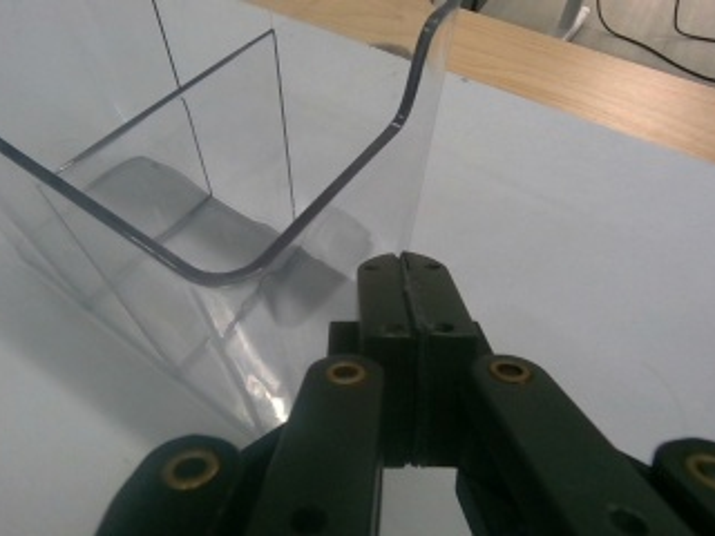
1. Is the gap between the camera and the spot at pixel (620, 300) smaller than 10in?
Yes.
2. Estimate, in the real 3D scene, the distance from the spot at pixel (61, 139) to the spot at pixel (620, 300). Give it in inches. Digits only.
9.2
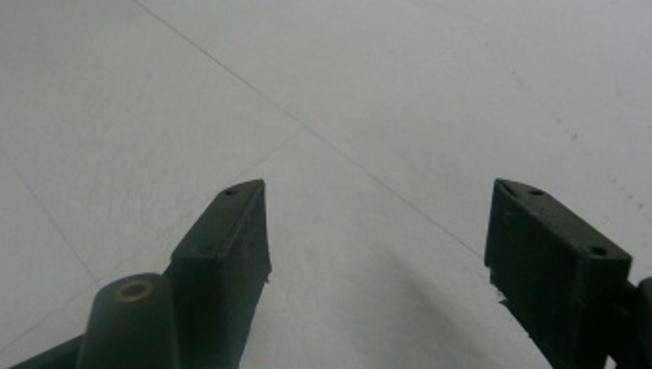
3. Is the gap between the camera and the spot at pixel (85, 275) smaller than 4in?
No.
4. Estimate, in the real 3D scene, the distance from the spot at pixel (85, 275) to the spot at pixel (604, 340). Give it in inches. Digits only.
5.7
